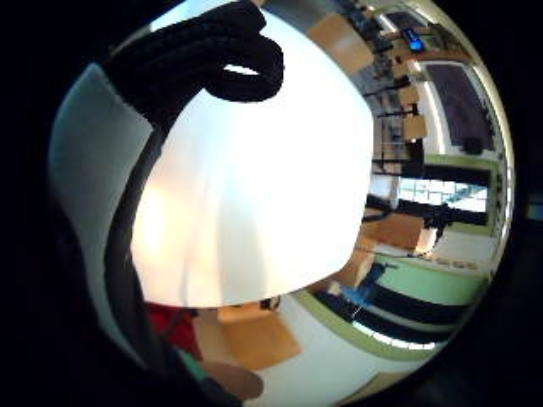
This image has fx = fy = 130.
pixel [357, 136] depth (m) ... 0.35
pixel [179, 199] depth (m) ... 0.15
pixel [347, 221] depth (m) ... 0.37
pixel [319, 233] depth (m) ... 0.30
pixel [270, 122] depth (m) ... 0.20
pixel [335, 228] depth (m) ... 0.34
